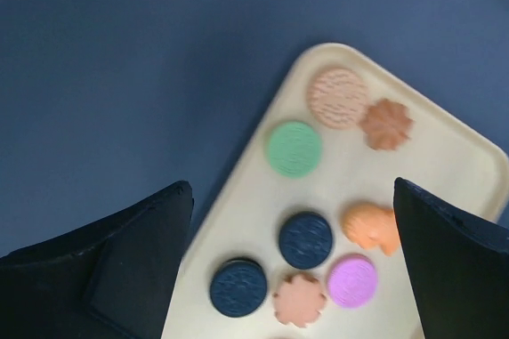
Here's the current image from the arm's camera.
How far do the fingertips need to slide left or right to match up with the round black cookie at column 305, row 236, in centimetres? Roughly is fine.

right 1

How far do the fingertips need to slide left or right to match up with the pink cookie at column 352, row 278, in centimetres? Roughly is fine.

right 5

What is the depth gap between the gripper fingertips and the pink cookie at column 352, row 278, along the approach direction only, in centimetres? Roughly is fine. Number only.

2

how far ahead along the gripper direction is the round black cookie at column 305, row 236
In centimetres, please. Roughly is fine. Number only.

4

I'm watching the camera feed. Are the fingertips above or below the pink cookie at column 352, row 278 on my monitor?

above

